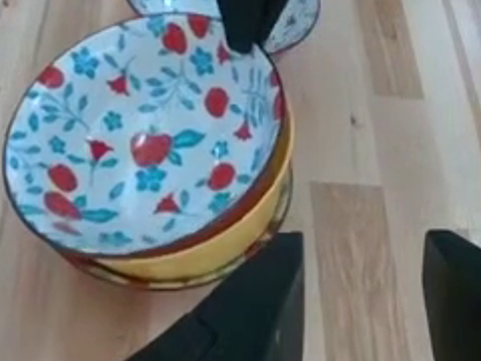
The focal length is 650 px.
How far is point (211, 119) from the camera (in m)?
0.31
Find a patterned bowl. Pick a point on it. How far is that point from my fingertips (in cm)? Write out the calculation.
Where the fingertips would meet: at (371, 264), depth: about 11.0 cm
Patterned bowl: at (143, 131), depth: about 31.8 cm
Forward = object depth - fingertip depth = 31.8 - 11.0 = 20.8 cm
Right of the fingertips: about -9.2 cm
Down from the fingertips: about -2.9 cm
Straight-line distance = sqrt(forward^2 + right^2 + down^2) = sqrt(20.8^2 + (-9.2)^2 + (-2.9)^2) = 22.9 cm
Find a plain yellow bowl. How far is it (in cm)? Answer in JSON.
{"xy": [189, 263], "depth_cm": 26.6}
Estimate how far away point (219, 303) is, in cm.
7.7
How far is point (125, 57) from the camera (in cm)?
30.9
